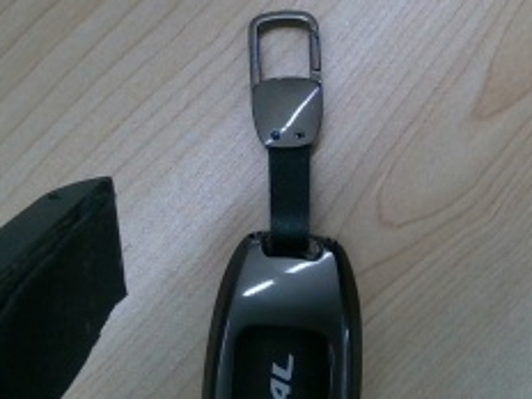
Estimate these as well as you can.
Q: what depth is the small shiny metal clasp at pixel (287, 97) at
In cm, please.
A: 14 cm
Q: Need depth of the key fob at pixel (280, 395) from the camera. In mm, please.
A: 131 mm
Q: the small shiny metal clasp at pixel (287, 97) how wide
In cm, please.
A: 2 cm
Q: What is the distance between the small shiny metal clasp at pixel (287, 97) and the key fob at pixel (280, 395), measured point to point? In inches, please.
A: 3 in
